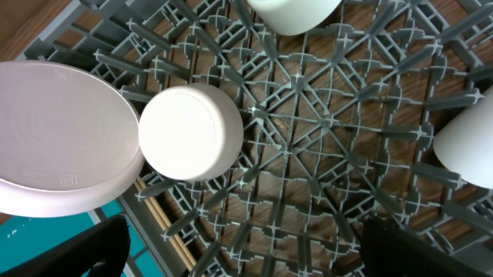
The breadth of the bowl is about 4 inches.
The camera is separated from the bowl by 10 inches.
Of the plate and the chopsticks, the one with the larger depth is the chopsticks.
